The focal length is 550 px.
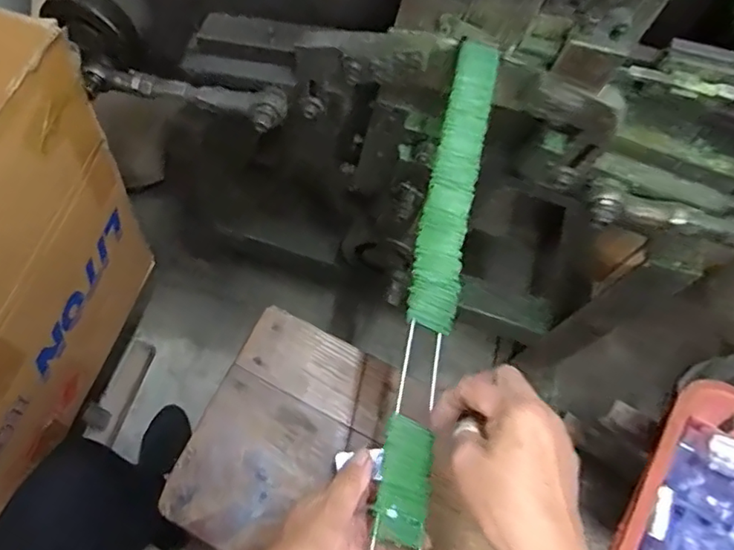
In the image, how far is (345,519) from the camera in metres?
0.36

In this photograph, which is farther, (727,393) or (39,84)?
(727,393)

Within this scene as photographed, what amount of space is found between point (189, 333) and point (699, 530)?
0.86 m

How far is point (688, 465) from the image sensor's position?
0.84 meters

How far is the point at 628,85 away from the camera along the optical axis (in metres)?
0.62

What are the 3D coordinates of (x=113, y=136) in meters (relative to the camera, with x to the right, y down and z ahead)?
(-0.521, -0.285, 1.039)

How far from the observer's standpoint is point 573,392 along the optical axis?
56.39 inches

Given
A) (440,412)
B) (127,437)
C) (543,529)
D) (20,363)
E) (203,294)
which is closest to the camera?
(543,529)

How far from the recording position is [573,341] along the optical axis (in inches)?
37.54

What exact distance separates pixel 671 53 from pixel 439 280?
1.001 ft

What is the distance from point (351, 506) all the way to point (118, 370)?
0.75 meters

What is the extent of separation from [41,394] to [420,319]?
1.469ft

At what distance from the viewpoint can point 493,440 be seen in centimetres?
34.5

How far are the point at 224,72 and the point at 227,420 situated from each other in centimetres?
39.9

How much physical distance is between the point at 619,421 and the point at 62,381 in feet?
2.59

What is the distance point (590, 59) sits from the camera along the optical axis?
51.9 centimetres

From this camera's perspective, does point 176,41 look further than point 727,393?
No

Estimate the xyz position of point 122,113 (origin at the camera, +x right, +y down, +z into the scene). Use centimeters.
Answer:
(-50.3, -33.2, 104.0)

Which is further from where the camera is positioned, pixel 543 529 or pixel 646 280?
pixel 646 280

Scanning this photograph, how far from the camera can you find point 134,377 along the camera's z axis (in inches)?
38.27

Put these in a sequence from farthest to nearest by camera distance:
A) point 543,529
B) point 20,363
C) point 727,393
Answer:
point 727,393 > point 20,363 > point 543,529

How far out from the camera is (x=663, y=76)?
0.55 m

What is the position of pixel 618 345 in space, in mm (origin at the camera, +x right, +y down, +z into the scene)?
(542, 155, 1407)
